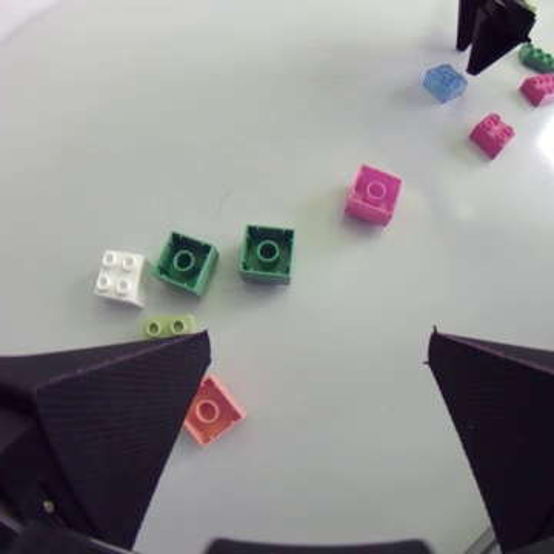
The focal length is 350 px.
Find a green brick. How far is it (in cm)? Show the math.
Pixel: (268, 240)
Opposite edges: (242, 252), (291, 257)
Span in pixels = sqrt((291 - 242)**2 + (257 - 252)**2) = 49 px
Real span ~ 3.2 cm
Depth = focal length * real span / span in pixels = 350 * 3.2 / 49 = 22.9 cm
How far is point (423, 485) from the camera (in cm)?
18.4
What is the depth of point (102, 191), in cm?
24.1
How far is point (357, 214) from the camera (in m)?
0.241
